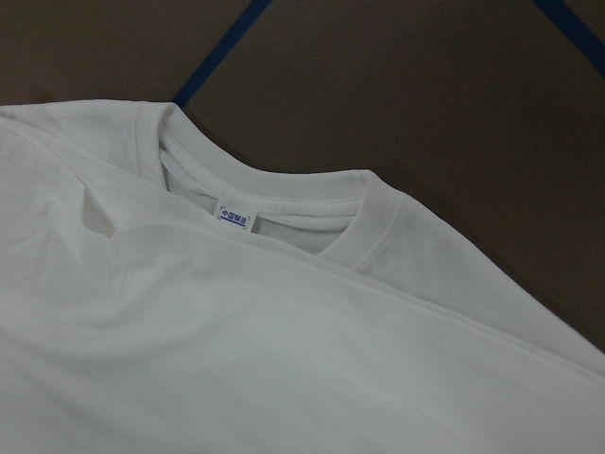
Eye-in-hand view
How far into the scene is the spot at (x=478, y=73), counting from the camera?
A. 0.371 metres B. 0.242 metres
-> B
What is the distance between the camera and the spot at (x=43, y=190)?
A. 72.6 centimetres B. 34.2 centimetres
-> B
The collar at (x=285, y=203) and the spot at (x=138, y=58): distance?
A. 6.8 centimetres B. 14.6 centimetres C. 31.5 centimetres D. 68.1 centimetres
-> B
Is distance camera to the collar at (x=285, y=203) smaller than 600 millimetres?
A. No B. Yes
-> B
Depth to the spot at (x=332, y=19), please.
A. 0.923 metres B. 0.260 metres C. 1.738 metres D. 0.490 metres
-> B
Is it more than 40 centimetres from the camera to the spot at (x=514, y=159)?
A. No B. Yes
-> A
